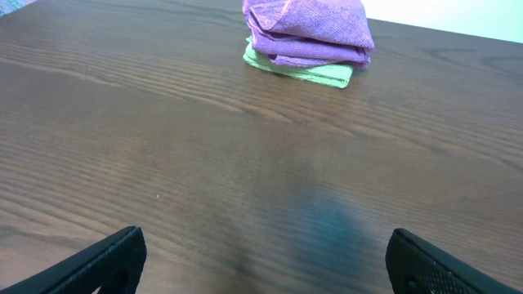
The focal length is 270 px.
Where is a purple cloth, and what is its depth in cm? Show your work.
Pixel: (311, 33)
Edges: (252, 33), (369, 33)
Size in pixels = 369 - 252 = 117 px
Real size: about 14.2 cm
Distance = focal length * real size / size in pixels = 270 * 14.2 / 117 = 32.8 cm
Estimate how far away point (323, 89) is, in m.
0.362
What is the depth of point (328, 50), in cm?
33.2
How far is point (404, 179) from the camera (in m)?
0.270
